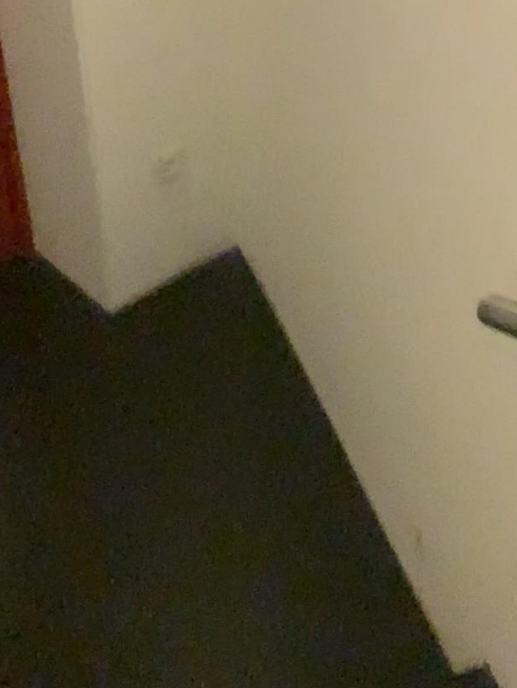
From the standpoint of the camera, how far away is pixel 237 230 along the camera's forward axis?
331 cm

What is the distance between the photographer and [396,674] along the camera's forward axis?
2403 millimetres

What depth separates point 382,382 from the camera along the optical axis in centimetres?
250

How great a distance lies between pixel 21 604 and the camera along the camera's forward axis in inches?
103

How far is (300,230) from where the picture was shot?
109 inches

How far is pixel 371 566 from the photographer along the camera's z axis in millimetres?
2662

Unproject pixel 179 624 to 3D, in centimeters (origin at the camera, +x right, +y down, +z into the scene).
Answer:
(-15, 52, 258)

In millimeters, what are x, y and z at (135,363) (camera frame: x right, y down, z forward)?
(-275, 43, 3058)

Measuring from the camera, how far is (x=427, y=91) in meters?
1.93

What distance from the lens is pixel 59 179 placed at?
305cm

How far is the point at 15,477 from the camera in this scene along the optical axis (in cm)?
283
